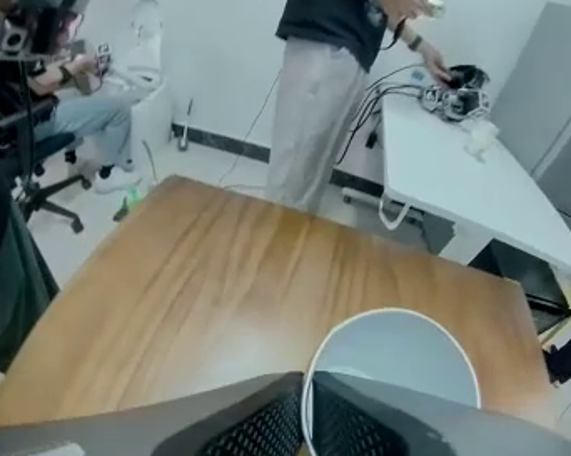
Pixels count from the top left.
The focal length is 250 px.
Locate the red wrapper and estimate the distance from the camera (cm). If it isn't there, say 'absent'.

absent

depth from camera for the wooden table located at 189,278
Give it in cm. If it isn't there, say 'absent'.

25.2cm

